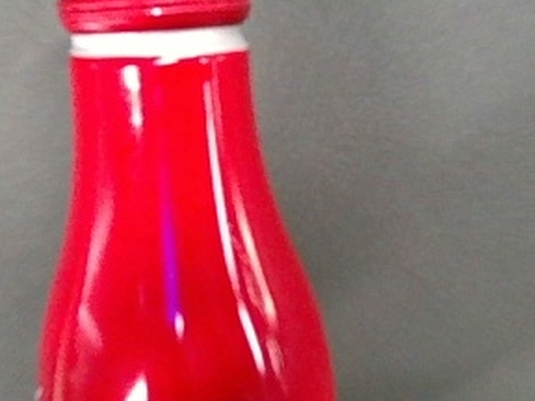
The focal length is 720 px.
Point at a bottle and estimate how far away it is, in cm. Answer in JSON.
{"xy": [188, 388], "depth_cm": 10.4}
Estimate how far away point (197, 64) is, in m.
0.101
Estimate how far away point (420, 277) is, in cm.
17.2
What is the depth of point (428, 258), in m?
0.171
